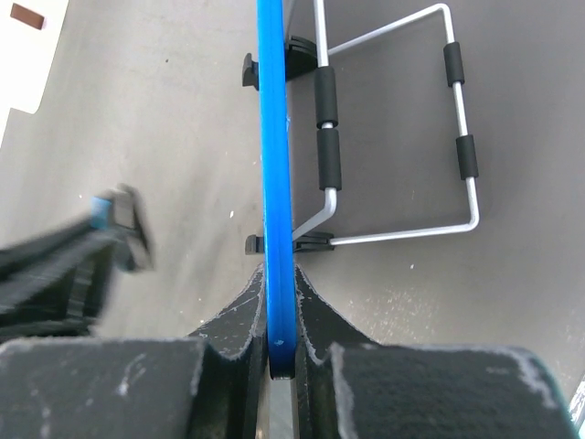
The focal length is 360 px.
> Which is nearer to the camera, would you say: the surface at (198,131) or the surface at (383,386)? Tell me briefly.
Looks like the surface at (383,386).
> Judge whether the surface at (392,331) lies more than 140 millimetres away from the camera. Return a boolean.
True
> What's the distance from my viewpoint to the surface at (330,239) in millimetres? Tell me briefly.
Close to 274 millimetres.
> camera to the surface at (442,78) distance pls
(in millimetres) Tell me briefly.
Roughly 240 millimetres.
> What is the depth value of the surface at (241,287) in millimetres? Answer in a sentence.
The camera is 321 millimetres from the surface at (241,287).
